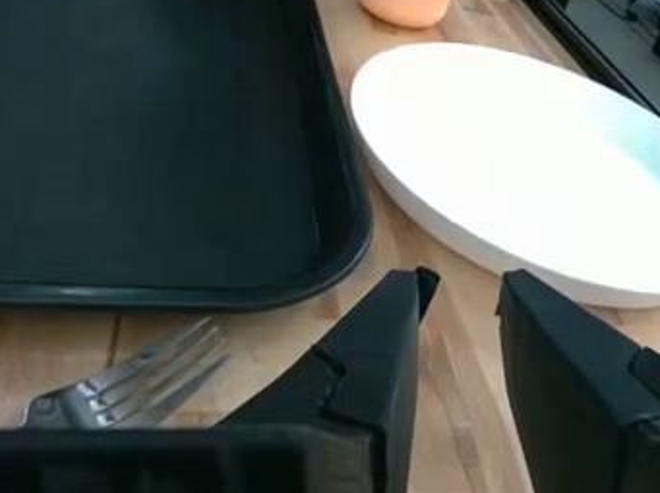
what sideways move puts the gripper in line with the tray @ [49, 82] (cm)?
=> 21.6 cm left to line up with the tray @ [49, 82].
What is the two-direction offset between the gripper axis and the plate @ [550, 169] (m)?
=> Aligning the claw with the plate @ [550, 169] in the gripper's own frame takes 0.082 m right and 0.077 m down.
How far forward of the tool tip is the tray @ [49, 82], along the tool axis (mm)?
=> Still 256 mm.
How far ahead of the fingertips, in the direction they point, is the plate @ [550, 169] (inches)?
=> The plate @ [550, 169] is 12.6 in ahead.
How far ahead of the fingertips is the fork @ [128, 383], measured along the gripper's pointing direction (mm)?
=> 84 mm from the fingertips.
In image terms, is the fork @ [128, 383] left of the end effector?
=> yes
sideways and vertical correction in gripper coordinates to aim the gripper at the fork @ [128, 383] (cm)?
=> The sideways and vertical offset from the gripper's axis to the fork @ [128, 383] is 10.9 cm left and 7.9 cm down.
